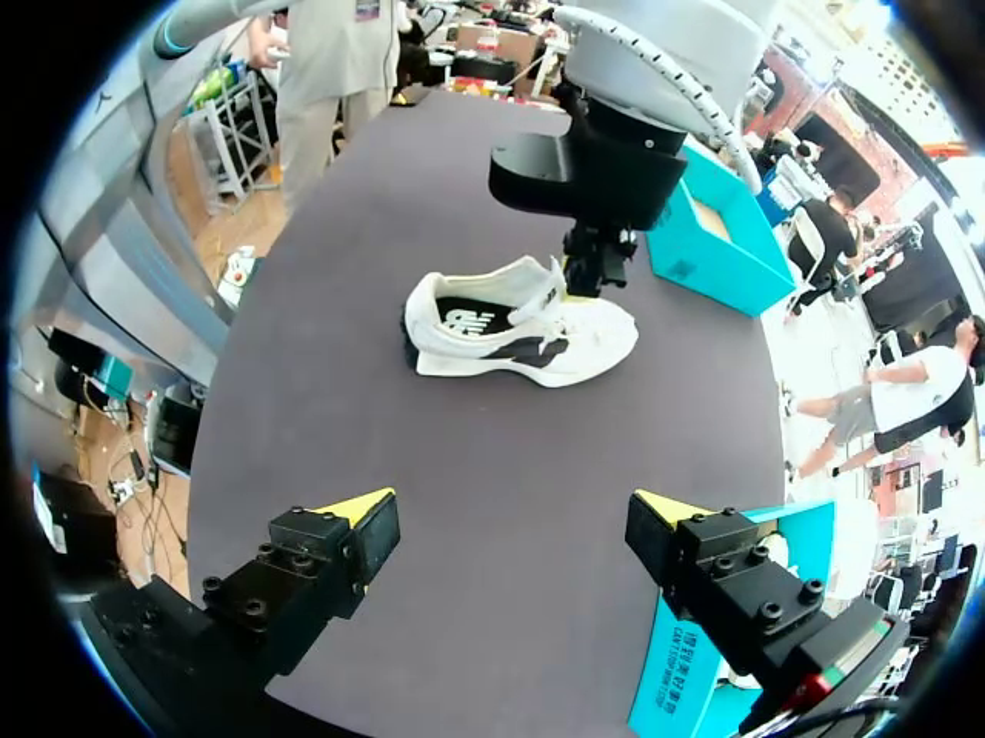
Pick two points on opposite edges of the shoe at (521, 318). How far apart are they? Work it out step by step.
True span ≈ 13.0 cm
Endpoints: (516, 371), (527, 256)
Apparent span = √((527 − 516)² + (371 − 256)²) = 116 px
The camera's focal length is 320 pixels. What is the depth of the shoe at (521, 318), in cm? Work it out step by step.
Depth = focal length × true span / apparent span = 320 × 13.0 / 116 = 35.9 cm
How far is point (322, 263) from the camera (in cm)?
38.9
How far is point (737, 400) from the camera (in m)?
0.480
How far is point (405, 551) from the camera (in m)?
0.301
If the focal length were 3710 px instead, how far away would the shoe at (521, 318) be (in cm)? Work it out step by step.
Depth = focal length × true span / apparent span = 3710 × 13.0 / 116 = 415.8 cm
